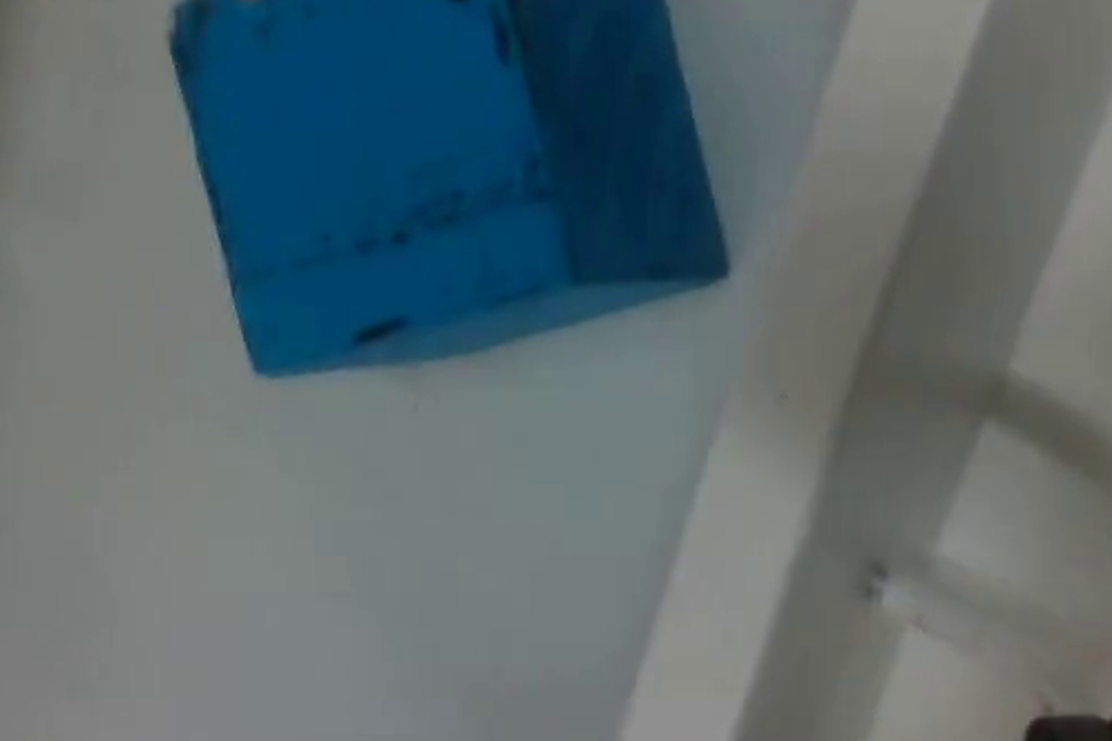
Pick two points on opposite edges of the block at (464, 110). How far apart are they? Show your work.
True size ≈ 7.0 cm
Edges: (202, 177), (678, 56)
Size in the image = √((678 - 202)² + (177 - 56)²) = 491 px
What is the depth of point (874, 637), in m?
0.190
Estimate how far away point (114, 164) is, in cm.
26.9
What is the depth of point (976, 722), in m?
0.186
